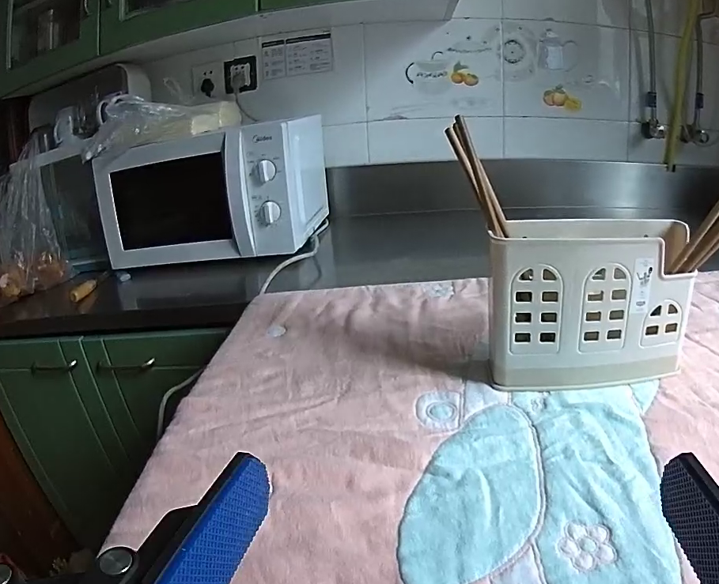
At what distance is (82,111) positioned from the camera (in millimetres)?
1014

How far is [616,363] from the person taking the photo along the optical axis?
39.4 cm

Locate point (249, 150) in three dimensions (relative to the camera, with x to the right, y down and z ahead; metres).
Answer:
(-0.201, -0.247, 0.825)

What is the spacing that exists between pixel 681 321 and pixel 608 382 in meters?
0.092

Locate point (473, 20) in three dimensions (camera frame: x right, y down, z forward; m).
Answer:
(0.238, -0.652, 1.014)

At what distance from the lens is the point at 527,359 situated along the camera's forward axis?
1.338 feet

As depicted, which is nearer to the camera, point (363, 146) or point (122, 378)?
point (122, 378)

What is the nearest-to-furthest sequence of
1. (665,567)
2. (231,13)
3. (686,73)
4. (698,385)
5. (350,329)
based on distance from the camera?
(665,567) < (698,385) < (350,329) < (231,13) < (686,73)

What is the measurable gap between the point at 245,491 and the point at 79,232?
1.159 m

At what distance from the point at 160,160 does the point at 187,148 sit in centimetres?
6.5

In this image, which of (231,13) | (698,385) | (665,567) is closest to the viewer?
(665,567)

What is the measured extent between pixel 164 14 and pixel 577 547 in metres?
1.030

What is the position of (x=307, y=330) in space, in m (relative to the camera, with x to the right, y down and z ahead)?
(-0.063, 0.046, 0.585)

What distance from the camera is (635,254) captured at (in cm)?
35.5

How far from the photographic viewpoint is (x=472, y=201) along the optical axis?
1.155m

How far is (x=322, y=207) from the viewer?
108.0cm

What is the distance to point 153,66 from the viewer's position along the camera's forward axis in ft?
3.669

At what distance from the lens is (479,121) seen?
1.106 meters

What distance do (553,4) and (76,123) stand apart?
1.195 metres

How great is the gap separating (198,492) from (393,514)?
5.99 inches

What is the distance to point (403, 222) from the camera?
108.7 cm
